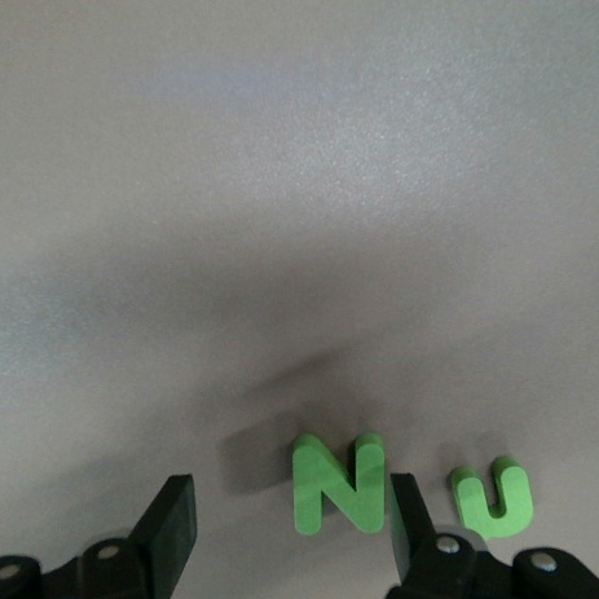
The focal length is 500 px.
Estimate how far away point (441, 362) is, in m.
0.160
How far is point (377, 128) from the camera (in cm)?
14.7
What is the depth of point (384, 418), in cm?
16.4
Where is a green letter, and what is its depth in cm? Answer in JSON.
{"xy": [505, 518], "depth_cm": 16.2}
